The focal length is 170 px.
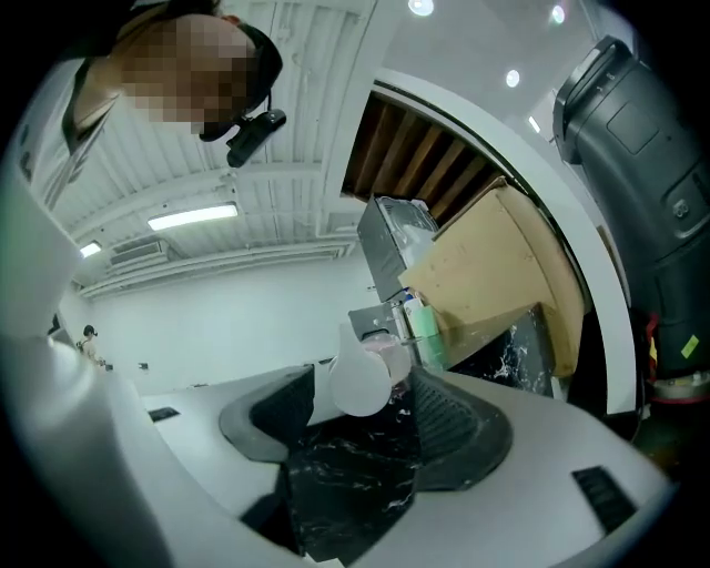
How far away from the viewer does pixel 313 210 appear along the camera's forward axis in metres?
2.17

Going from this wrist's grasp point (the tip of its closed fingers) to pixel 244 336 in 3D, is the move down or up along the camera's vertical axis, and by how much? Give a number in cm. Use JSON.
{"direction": "down", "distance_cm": 74.4}

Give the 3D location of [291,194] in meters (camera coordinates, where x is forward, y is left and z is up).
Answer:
(2.041, 0.920, 1.236)

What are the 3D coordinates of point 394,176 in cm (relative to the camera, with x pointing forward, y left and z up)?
(183.3, -44.1, 133.1)

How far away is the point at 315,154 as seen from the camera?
165.5 cm

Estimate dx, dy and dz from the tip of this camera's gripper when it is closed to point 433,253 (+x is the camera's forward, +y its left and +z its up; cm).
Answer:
(39.0, -24.1, 15.2)

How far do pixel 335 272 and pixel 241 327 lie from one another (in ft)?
6.16

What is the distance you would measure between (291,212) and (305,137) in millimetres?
959

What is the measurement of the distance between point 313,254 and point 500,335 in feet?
9.94

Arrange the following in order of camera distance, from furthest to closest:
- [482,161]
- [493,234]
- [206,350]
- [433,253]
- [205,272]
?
1. [205,272]
2. [206,350]
3. [482,161]
4. [433,253]
5. [493,234]

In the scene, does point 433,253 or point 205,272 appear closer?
point 433,253

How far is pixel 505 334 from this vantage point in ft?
0.58

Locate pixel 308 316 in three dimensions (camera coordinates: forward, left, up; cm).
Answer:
(265.1, 81.0, -52.1)

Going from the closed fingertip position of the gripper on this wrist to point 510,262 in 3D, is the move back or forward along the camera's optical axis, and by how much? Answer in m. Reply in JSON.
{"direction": "forward", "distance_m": 0.186}

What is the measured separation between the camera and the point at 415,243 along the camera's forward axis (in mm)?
1153

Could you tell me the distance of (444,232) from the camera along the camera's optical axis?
436 millimetres

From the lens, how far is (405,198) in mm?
1429

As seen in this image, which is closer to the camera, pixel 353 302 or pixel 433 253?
pixel 433 253

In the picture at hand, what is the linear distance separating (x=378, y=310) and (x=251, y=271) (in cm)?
235.1

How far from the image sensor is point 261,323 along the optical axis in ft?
7.84

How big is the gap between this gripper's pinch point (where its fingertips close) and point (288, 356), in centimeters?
265.1

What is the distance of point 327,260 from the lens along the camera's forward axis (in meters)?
3.19

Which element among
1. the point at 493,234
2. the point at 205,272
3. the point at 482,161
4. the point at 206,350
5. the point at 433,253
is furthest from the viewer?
the point at 205,272

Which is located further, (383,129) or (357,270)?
(357,270)

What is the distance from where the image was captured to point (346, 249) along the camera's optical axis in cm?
311.0

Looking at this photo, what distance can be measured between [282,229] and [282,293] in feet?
3.55

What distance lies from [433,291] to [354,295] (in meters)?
2.52
